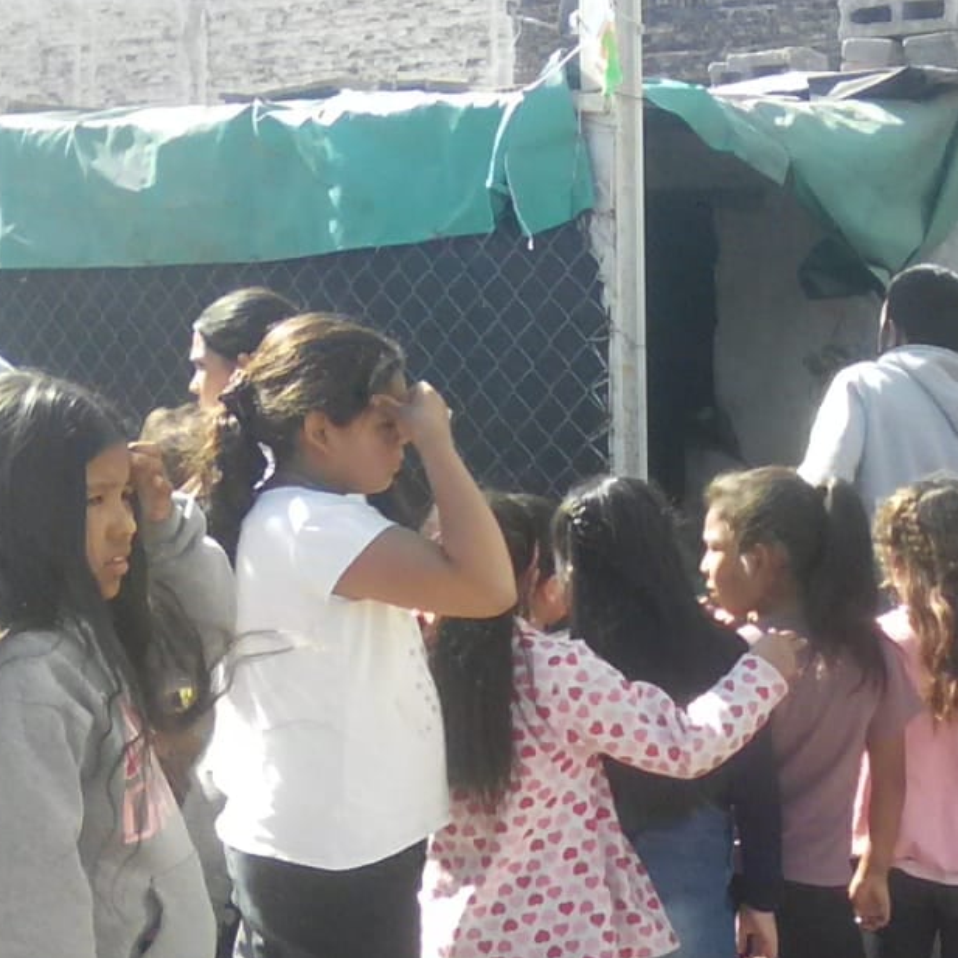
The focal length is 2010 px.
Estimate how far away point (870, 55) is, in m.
7.184
